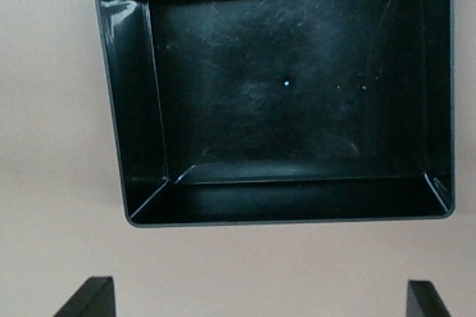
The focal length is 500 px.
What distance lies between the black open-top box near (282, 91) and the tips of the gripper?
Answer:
Approximately 0.402 m.
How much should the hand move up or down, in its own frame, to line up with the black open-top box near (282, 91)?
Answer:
0.037 m up.
